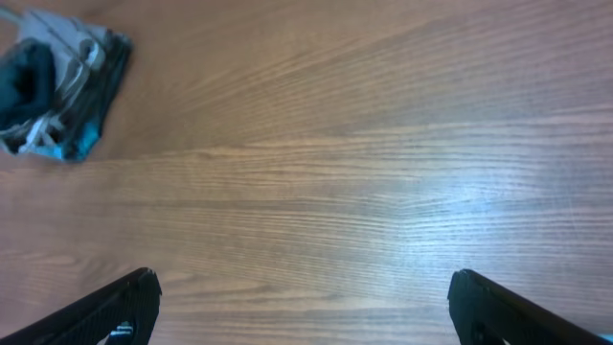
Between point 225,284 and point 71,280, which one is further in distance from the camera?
point 71,280

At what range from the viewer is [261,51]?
431 millimetres

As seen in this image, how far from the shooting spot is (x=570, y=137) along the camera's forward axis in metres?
0.244

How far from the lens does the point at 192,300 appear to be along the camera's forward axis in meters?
0.365

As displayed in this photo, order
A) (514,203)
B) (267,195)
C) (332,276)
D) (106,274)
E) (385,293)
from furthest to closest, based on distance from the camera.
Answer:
(106,274)
(267,195)
(332,276)
(385,293)
(514,203)

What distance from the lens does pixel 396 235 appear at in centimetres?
28.3

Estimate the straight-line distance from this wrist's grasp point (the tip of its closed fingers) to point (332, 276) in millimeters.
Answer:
216

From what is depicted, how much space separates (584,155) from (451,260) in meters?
0.128

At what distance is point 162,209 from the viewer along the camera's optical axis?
1.414ft

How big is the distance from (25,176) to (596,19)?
93.4 centimetres

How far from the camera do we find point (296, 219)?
1.093 ft

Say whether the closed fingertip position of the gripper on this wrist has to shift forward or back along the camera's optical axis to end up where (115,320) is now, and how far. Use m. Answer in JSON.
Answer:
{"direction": "back", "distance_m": 0.021}

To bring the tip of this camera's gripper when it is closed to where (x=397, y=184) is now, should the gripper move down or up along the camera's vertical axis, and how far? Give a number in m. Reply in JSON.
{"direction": "up", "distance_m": 0.022}

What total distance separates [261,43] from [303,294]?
1.096 ft

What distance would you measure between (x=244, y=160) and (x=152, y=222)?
0.549 ft

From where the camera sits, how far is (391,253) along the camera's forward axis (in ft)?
0.920

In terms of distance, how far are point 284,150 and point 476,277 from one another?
11.64 inches

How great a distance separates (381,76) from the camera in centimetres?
33.6

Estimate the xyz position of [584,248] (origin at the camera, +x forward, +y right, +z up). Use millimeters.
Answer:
(222, 202, -56)

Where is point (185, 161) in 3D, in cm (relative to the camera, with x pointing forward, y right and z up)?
(43.7, -16.7, 1.4)

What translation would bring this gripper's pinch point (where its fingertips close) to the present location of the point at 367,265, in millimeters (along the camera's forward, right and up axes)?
(192, 59, -53)

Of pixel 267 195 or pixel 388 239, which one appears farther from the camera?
pixel 267 195

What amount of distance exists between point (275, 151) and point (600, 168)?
0.293 m

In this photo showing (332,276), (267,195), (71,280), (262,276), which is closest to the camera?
(332,276)

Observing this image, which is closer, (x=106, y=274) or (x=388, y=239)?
(x=388, y=239)

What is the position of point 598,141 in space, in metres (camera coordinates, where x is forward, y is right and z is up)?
(0.236, 0.225, 0.023)

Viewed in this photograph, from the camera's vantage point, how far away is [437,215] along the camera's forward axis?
0.272 metres
